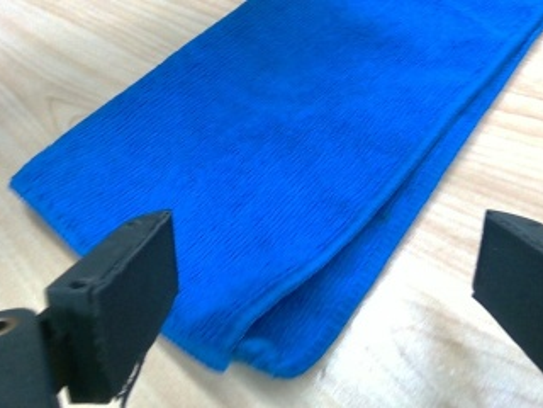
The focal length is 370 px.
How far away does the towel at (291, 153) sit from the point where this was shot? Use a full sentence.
The towel at (291, 153) has a depth from the camera of 6.5 inches.
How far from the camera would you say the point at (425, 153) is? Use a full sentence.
Relative to the camera, the point at (425, 153) sits at a depth of 5.9 inches.
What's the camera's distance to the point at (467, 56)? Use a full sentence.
Looking through the camera, the point at (467, 56) is about 7.0 inches away.
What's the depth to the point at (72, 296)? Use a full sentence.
In this image, the depth of the point at (72, 296) is roughly 2.5 inches.
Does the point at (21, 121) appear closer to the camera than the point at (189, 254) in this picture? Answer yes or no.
No
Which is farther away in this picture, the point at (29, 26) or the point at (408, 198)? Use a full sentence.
Depth comparison of the point at (29, 26) and the point at (408, 198): the farther is the point at (29, 26).
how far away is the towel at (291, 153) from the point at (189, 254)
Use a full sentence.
The distance from the point at (189, 254) to the towel at (291, 153) is 2.4 inches.
